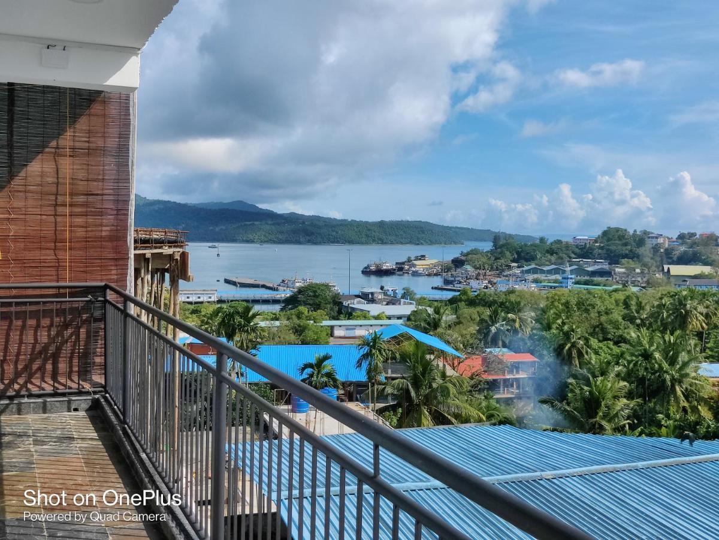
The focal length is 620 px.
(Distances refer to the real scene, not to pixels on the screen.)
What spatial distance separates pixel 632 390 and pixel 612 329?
12.9 metres

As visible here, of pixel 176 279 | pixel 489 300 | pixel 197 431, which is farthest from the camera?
pixel 489 300

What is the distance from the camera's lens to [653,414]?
1023 inches

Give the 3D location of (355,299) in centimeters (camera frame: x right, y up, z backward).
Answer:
(-47, -354, -7419)

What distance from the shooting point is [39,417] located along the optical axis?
390cm

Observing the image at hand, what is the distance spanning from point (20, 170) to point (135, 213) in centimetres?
79

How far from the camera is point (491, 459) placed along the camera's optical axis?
8.33 m

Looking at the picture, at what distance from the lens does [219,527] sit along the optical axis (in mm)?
1947

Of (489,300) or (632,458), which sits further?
(489,300)

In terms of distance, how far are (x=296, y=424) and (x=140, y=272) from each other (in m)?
11.0

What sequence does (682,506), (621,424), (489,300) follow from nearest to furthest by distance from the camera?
(682,506) → (621,424) → (489,300)

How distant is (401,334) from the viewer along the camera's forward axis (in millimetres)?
27031

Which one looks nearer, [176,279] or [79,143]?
[79,143]

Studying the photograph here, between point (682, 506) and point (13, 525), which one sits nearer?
point (13, 525)

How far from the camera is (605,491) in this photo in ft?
22.7

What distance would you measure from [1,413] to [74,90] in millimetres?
2132

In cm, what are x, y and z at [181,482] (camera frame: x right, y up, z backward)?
(-70, -83, -243)

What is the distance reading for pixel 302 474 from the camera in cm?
151

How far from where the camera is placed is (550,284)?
75375 millimetres

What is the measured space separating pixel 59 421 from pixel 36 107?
203 cm

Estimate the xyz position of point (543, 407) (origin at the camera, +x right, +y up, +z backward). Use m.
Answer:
(9.01, -6.70, -30.38)

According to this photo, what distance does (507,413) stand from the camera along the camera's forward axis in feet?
95.5

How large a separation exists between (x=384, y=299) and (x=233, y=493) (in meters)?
75.7
